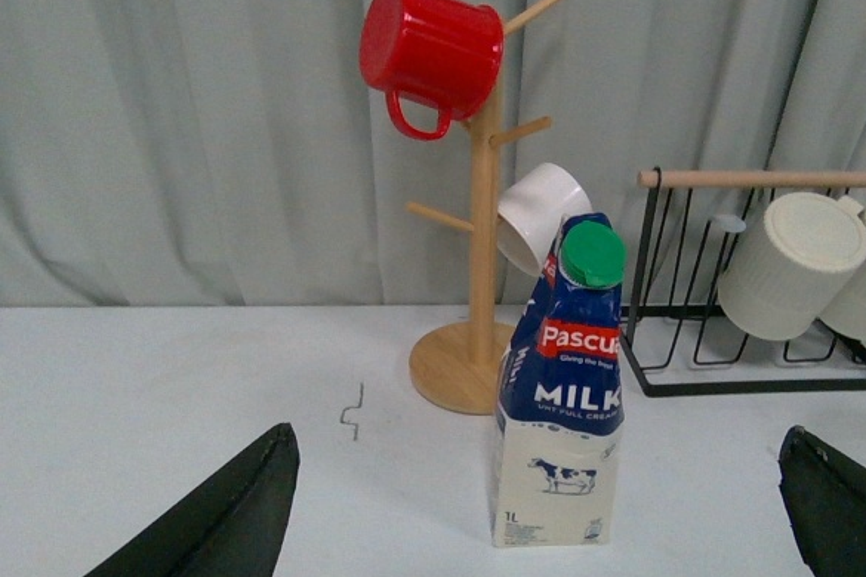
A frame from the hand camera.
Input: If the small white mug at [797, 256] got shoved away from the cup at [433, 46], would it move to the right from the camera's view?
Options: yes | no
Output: yes
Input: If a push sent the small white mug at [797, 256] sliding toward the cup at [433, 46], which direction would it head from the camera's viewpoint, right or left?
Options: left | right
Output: left
